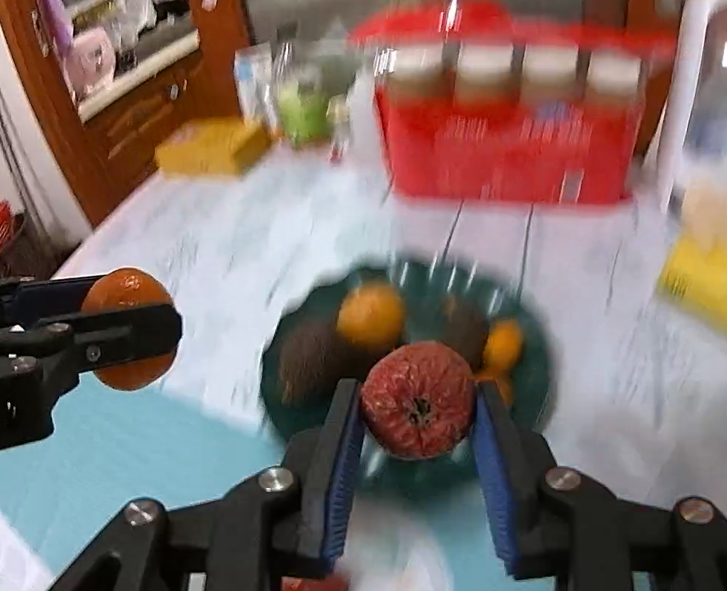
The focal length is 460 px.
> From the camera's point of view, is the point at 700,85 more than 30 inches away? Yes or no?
no
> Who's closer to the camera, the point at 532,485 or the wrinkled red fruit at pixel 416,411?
point at 532,485
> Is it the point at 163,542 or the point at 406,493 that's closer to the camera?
point at 163,542
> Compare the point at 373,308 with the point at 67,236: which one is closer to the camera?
point at 373,308
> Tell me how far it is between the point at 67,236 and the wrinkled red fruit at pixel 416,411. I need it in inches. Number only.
70.9
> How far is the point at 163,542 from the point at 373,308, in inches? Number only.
12.1
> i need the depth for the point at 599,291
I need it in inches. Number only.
15.9
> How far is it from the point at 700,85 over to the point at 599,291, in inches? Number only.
9.1
